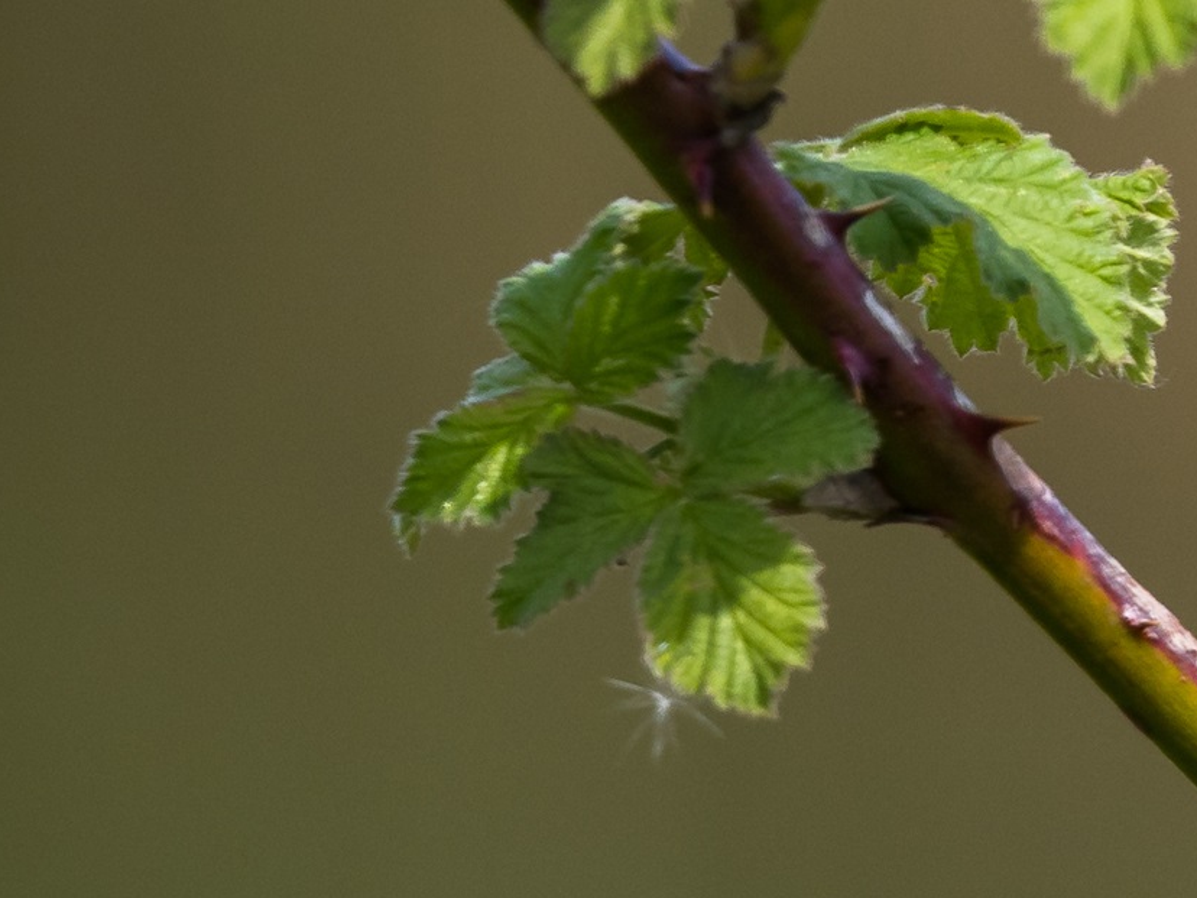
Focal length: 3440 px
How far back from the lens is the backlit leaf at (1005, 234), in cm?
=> around 31.2 cm
